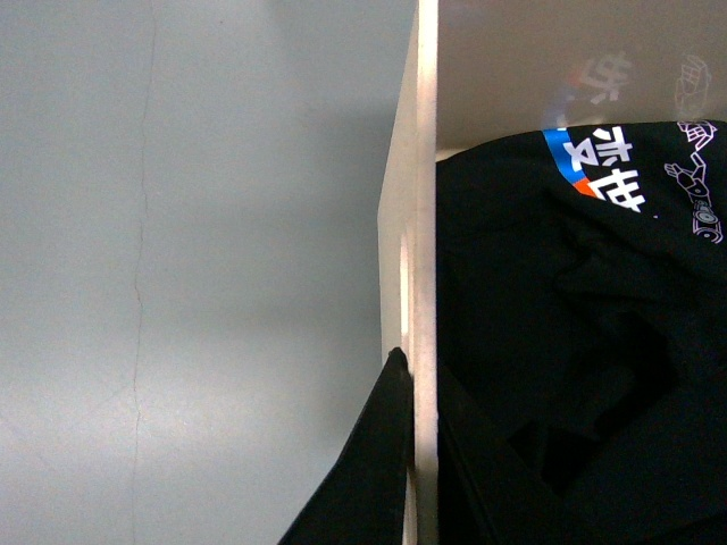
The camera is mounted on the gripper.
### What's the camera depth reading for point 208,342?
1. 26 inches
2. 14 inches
2

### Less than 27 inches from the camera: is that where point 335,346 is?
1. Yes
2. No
1

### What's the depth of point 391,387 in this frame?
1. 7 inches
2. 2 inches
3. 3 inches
3

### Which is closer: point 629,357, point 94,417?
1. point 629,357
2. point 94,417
1

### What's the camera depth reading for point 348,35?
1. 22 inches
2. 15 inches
2

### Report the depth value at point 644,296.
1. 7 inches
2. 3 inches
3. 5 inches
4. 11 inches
4

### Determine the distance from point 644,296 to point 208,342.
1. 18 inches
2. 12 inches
2

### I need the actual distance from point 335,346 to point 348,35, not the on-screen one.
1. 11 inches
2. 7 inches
1

